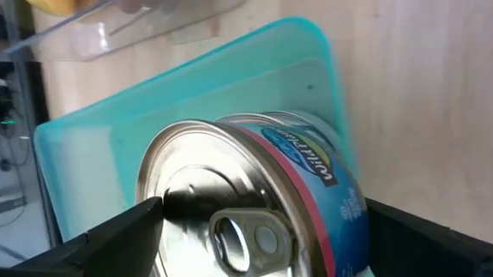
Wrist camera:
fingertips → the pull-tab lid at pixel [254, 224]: 2.7 centimetres
